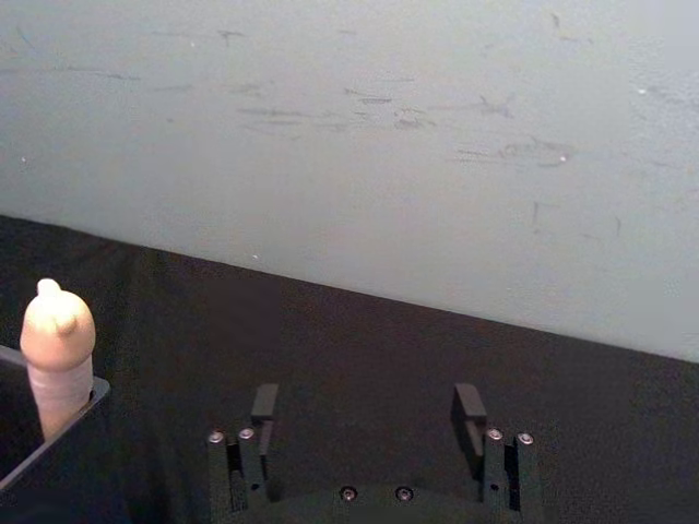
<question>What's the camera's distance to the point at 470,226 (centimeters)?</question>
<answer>37.0</answer>
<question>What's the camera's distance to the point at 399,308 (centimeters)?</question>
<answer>40.2</answer>
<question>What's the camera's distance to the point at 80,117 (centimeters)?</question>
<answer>43.2</answer>
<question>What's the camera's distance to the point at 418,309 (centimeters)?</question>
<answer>40.2</answer>
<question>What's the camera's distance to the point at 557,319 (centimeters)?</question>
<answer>38.9</answer>
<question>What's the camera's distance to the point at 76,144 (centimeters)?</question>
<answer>44.9</answer>
